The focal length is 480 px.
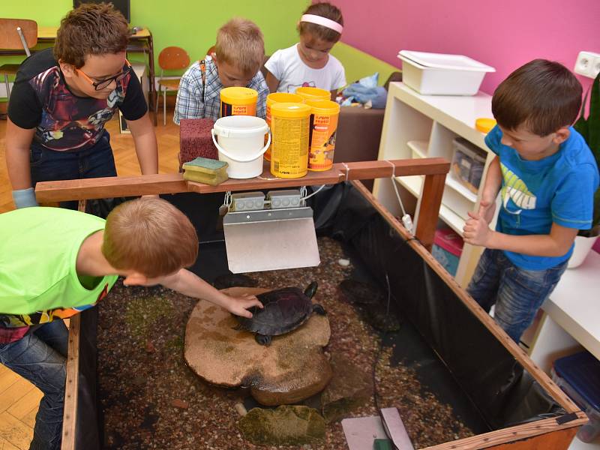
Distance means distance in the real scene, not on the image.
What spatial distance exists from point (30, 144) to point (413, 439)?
139 cm

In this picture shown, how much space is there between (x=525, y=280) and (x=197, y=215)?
1.22m

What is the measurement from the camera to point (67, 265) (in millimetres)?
963

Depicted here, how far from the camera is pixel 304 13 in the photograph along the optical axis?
2.16 metres

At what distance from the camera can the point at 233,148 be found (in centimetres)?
117

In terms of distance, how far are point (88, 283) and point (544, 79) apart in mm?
1126

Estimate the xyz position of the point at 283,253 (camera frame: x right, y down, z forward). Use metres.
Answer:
(-0.05, 0.09, 1.47)

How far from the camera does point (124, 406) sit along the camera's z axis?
1.24 metres

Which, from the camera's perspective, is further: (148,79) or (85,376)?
(148,79)

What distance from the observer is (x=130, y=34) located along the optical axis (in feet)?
4.59

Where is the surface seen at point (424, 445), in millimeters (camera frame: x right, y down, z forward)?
(317, 558, 1205)

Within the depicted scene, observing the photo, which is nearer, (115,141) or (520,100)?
(520,100)

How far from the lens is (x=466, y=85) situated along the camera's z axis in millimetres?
2295

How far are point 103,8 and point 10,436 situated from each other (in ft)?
4.46

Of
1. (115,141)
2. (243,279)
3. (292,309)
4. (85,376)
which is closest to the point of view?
(85,376)

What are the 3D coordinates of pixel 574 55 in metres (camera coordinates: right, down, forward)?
(1.12, -0.69, 1.94)

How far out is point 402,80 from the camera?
272 centimetres

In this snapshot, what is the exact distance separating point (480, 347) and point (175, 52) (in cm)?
409

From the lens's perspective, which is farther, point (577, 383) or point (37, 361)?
point (577, 383)

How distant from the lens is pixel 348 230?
1975mm

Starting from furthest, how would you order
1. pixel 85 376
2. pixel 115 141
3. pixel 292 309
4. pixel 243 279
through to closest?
1. pixel 115 141
2. pixel 243 279
3. pixel 292 309
4. pixel 85 376

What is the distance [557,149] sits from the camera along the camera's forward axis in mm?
1188

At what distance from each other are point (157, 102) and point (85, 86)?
10.7 ft
